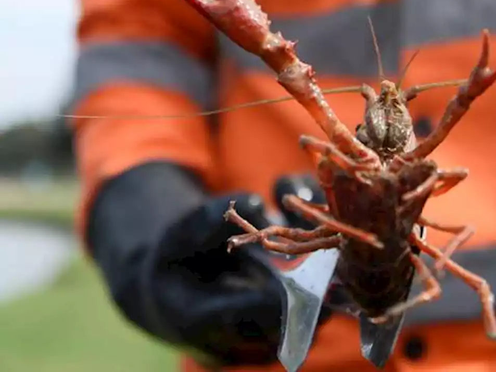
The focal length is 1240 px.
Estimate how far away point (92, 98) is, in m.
1.16
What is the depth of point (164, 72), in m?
1.19
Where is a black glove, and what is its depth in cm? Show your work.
Location: (188, 265)
Opposite edges: (109, 183), (276, 353)
Size in pixels = sqrt((276 - 109)^2 + (353 - 183)^2) = 238 px
Actual size: about 19.0 cm
Depth = focal length * actual size / size in pixels = 1240 * 19.0 / 238 = 99.0 cm
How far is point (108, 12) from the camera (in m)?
1.19
